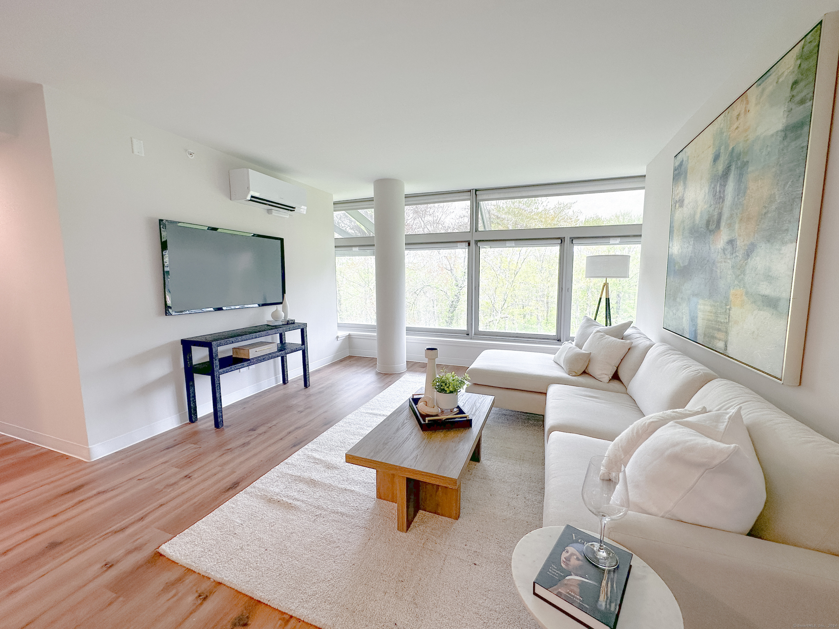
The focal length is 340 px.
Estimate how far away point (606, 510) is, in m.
0.94
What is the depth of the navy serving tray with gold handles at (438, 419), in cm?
210.0
